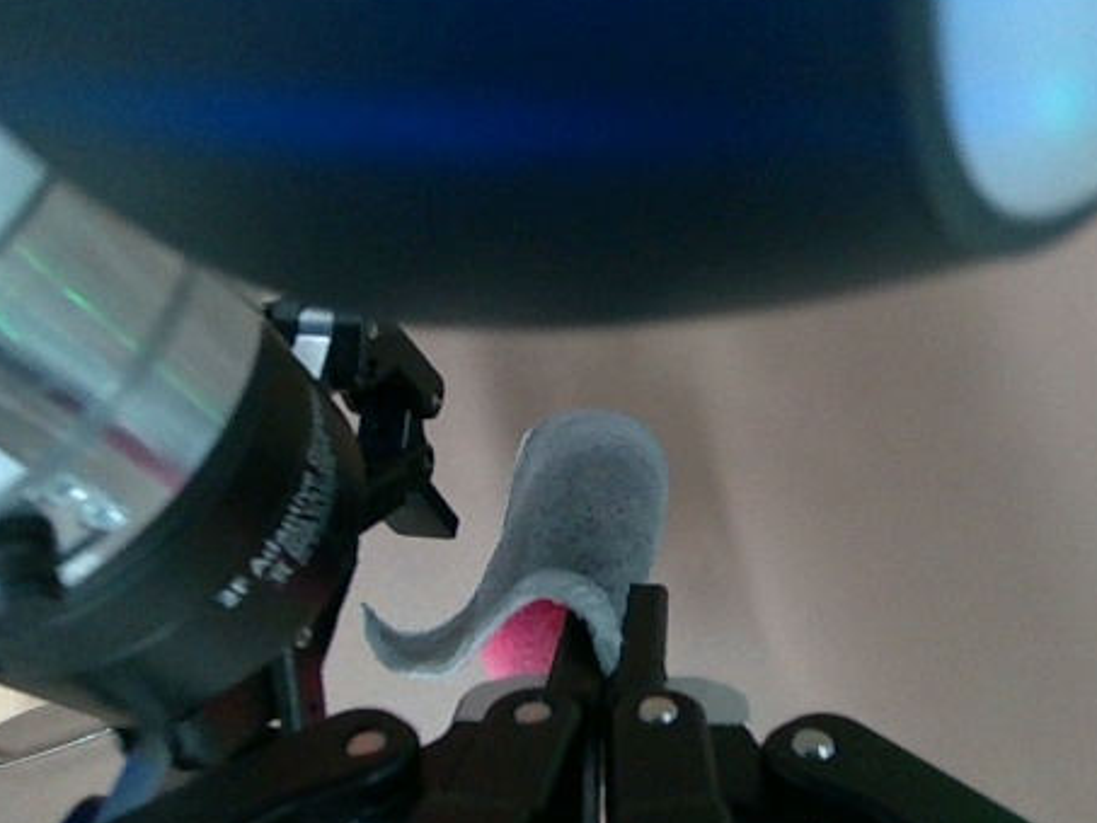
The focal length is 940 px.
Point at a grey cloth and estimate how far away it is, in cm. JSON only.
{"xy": [579, 541], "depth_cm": 16.5}
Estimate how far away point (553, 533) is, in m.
0.167
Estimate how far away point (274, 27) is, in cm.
10.2
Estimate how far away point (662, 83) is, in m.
0.108
